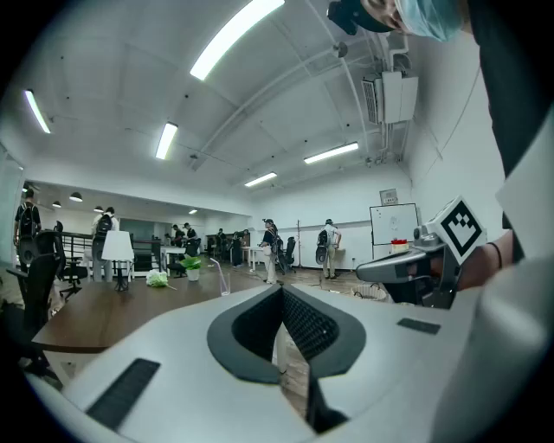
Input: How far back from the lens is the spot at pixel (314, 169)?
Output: 3.85 meters
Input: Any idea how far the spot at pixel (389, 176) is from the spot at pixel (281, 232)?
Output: 3.85 meters
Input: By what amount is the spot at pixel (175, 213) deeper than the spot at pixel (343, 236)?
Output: 0.86 meters
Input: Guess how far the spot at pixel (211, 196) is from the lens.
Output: 4.30 meters
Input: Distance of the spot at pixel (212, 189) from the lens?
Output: 4.34 meters
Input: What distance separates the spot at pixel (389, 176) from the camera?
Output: 2.90 meters
